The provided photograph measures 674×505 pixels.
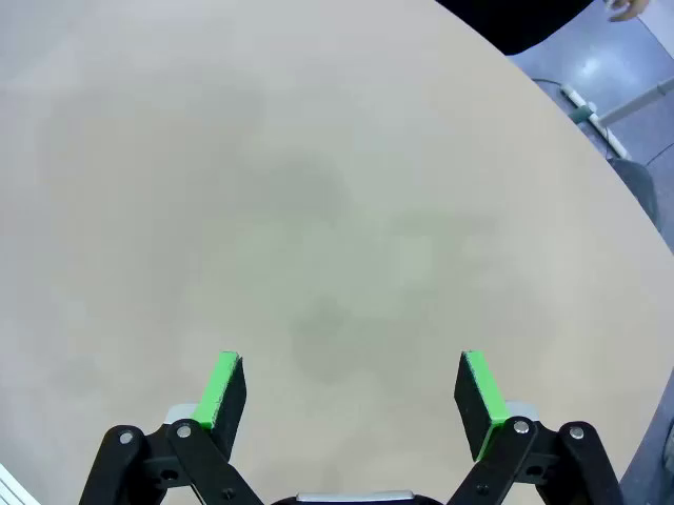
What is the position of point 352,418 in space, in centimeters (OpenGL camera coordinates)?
(0.9, -11.2, -25.3)

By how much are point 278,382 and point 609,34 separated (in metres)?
2.69

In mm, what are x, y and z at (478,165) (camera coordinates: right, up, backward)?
(116, 77, -297)

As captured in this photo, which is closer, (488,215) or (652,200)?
(488,215)

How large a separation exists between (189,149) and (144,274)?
95 millimetres

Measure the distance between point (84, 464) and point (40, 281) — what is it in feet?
0.47

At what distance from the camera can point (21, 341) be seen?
216 mm

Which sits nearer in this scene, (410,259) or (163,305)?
(163,305)

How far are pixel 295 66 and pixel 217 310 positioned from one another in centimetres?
19.8

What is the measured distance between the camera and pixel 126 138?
0.25m

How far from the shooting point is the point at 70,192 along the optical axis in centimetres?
23.7

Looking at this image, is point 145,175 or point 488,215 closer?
point 145,175

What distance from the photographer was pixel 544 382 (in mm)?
283

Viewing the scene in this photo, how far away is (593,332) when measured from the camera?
299 mm

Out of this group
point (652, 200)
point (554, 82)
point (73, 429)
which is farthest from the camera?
point (554, 82)

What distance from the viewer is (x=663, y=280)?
1.083 feet

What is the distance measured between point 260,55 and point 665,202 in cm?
221.7

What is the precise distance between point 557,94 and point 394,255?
1686mm

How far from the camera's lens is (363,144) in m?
0.28

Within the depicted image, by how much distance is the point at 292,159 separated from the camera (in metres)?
0.27

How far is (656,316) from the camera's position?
1.052 feet

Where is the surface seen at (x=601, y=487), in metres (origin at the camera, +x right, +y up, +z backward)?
(0.063, -0.055, -0.064)

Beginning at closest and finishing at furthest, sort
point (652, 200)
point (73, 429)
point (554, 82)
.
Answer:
point (73, 429)
point (652, 200)
point (554, 82)
